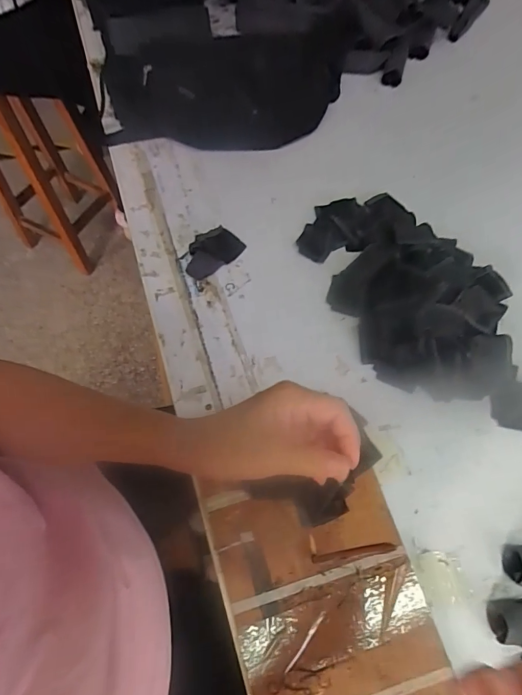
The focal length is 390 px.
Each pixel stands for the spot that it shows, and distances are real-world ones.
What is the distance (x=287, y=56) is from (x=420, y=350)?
20.20 inches

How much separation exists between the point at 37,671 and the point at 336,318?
0.435m

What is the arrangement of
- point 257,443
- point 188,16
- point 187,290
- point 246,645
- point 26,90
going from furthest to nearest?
1. point 26,90
2. point 188,16
3. point 187,290
4. point 246,645
5. point 257,443

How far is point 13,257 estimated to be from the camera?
166.3cm

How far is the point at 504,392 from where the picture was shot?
42.9 centimetres

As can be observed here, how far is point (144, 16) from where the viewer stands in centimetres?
73.6

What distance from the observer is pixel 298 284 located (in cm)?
52.9

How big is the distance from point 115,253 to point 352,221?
1.227 metres

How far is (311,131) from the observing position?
2.225 ft

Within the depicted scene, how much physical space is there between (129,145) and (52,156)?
1.107 metres

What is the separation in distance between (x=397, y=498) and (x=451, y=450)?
87 mm

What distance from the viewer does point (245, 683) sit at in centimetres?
30.4

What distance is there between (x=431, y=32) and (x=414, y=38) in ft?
0.096

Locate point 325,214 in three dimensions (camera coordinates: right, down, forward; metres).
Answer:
(0.097, -0.179, 0.590)

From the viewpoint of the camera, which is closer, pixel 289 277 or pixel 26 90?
pixel 289 277

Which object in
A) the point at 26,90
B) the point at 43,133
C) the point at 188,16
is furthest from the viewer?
the point at 43,133

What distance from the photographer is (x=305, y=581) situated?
343mm

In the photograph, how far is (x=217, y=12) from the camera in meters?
0.858

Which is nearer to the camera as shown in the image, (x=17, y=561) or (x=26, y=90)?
(x=17, y=561)

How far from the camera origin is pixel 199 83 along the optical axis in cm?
64.6

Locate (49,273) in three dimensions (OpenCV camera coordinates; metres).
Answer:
(-0.781, -0.250, 1.596)

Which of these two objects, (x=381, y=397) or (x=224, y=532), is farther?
(x=381, y=397)

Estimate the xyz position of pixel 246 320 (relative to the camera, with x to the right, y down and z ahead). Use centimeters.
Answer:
(-1.4, -2.6, 51.3)
